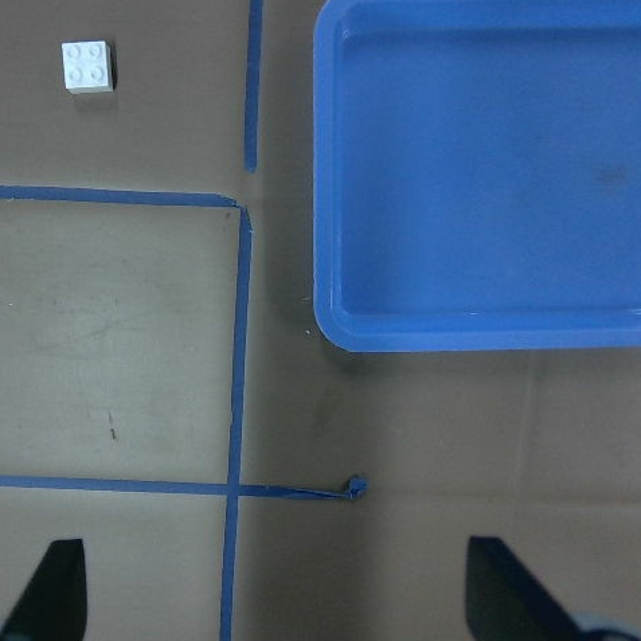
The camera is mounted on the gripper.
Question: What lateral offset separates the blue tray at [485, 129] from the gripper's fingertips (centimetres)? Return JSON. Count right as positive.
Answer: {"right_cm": 19}

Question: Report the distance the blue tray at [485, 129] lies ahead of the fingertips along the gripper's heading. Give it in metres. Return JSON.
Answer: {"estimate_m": 0.34}

